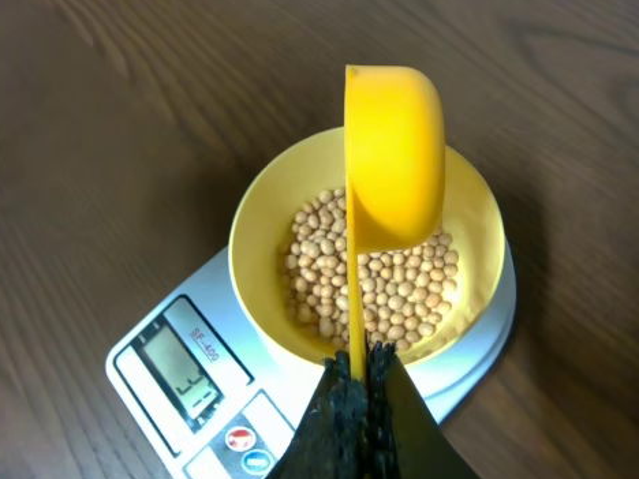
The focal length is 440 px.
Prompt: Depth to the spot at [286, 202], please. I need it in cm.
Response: 22.8 centimetres

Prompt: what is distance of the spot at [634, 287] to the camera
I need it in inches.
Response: 9.6 inches

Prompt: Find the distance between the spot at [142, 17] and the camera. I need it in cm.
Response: 40.5 centimetres

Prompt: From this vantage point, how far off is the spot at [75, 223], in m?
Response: 0.320 metres

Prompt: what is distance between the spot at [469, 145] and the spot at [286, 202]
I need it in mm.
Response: 148 millimetres

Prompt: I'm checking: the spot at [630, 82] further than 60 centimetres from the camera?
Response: No

